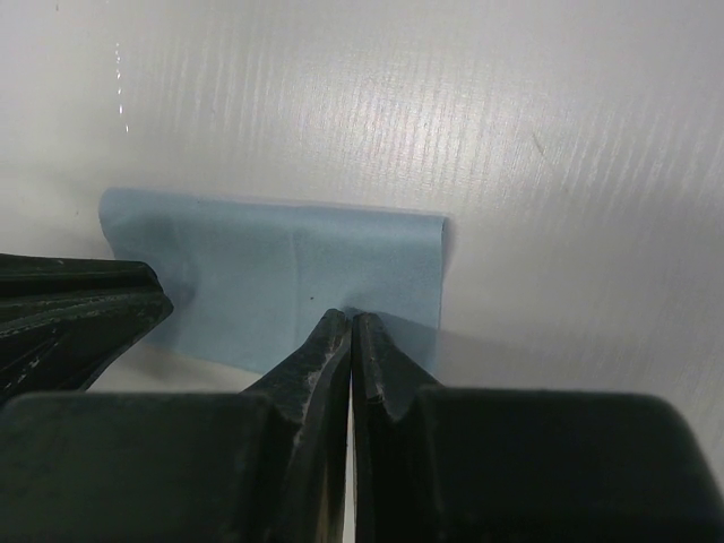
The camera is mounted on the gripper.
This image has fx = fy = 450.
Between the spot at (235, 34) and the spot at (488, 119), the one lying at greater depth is the spot at (235, 34).
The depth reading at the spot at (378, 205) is 15cm.
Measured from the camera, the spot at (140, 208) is 18cm away.
